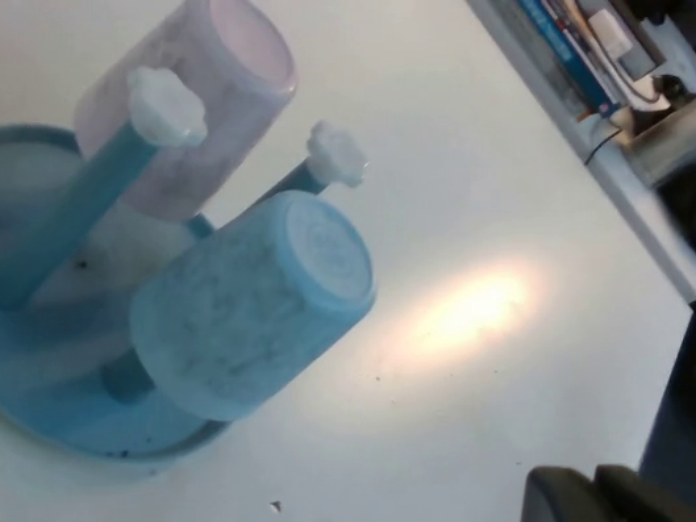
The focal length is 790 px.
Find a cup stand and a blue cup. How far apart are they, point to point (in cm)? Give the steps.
Cup stand: pixel (33, 360), depth ≈ 36.9 cm
Blue cup: pixel (229, 322), depth ≈ 30.3 cm
Difference in the image plane ≈ 9.6 cm
Depth difference = 36.9 - 30.3 = 6.6 cm
Straight-line distance = √(difference in the image plane² + depth difference²) = √(9.6² + 6.6²) = 11.6 cm
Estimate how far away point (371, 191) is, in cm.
65.8
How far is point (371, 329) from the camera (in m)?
0.560
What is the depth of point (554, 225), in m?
0.890
